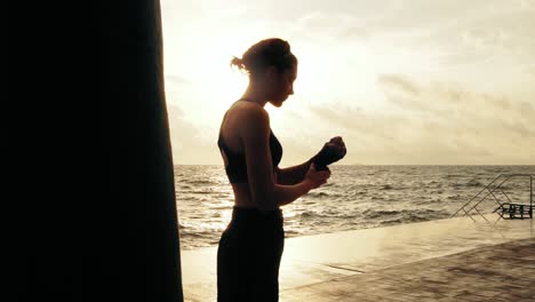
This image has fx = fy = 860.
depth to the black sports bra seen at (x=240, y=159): 3.0 m
